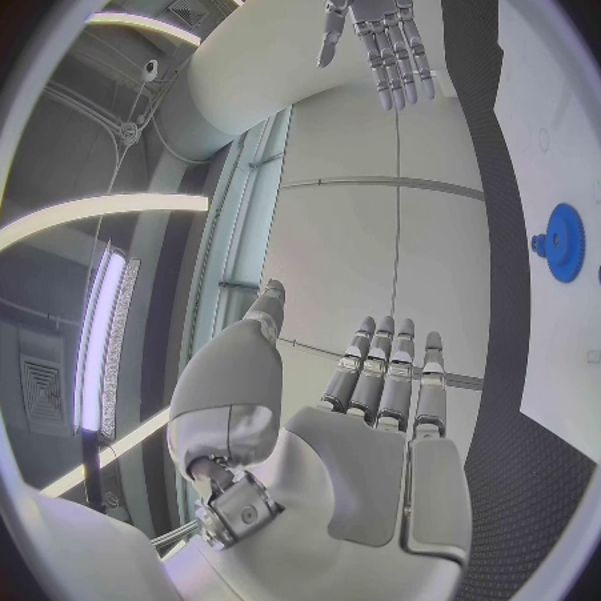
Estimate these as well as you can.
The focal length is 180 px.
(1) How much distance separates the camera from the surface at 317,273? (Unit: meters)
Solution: ~1.071 m.
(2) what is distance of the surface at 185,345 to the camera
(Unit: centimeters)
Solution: ~145.9 cm.
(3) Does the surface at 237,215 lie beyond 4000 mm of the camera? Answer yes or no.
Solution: No.
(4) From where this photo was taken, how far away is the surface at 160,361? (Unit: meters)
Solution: ~1.386 m.
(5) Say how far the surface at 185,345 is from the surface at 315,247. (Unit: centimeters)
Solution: ~133.1 cm.
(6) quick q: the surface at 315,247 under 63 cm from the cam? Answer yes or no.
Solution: No.
